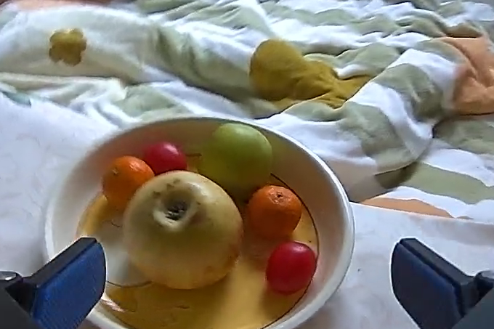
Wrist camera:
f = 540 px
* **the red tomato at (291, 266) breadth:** 2.8 cm
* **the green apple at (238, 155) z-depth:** 35.5 cm
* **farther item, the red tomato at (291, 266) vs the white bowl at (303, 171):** the white bowl
